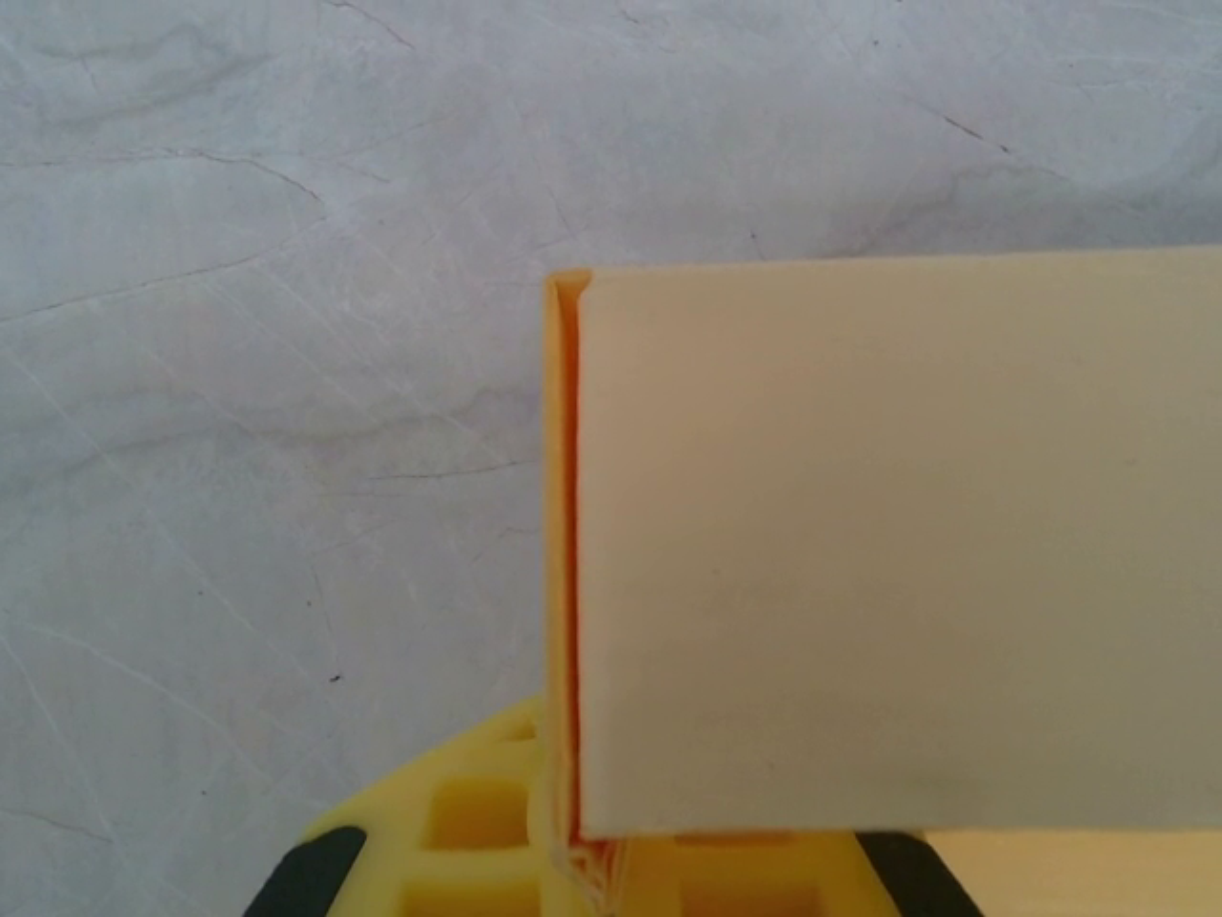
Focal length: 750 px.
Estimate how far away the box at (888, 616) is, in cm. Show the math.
Physical size ≈ 4.1 cm
Edge pixels: (876, 261), (896, 828)
Size in the image = sqrt((896 - 876)^2 + (828 - 261)^2) = 567 px
Distance from the camera = focal length * physical size / size in the image = 750 * 4.1 / 567 = 5.4 cm
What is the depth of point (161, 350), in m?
0.178
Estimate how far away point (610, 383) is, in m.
0.056
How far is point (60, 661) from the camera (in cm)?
15.3
